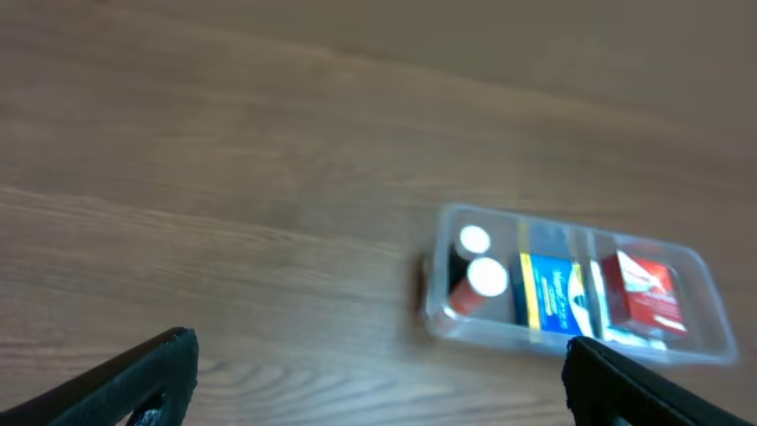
Along the approach axis only, how far from the fingertips to the container at pixel column 524, row 234 in cm?
32.3 centimetres
Should you shift left or right to be lined up with the container at pixel column 524, row 234?
Right
